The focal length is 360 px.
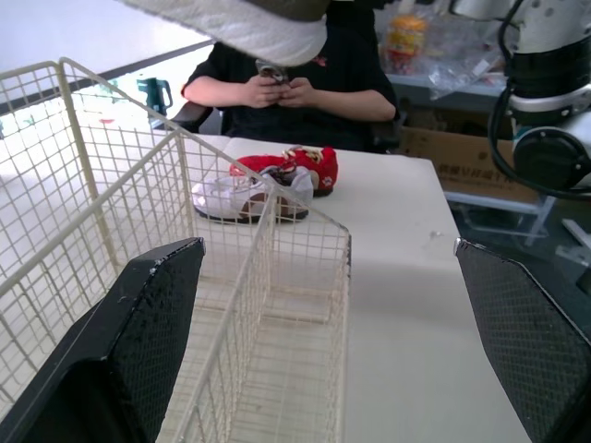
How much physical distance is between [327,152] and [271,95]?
0.44 metres

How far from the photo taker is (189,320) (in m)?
0.09

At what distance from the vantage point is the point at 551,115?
1.055 feet

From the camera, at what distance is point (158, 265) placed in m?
0.07

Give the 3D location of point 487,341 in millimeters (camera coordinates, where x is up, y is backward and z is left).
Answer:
(-28, -84, -44)

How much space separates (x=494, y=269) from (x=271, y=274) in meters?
0.32

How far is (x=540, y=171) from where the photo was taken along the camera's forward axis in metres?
0.34

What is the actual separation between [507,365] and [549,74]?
0.33 m

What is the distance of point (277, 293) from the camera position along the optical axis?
0.38 meters

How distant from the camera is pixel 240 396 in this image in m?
0.29

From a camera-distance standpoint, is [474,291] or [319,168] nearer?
[474,291]

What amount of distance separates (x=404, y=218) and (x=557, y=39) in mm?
280

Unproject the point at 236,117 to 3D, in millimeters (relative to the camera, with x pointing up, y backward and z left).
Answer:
(282, -1002, 168)

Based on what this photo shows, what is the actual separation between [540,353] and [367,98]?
1023mm

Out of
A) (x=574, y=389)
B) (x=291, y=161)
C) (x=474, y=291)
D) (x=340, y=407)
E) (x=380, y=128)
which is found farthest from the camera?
(x=380, y=128)

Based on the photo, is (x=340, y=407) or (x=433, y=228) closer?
(x=340, y=407)

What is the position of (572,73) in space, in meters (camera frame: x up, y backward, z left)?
(0.123, -0.303, -0.230)

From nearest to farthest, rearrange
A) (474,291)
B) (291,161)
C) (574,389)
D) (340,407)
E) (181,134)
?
(574,389) → (474,291) → (340,407) → (181,134) → (291,161)

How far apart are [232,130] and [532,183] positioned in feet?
2.39

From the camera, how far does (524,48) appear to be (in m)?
0.31

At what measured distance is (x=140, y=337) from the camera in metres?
0.06

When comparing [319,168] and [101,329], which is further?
[319,168]

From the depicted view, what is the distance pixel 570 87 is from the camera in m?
0.31
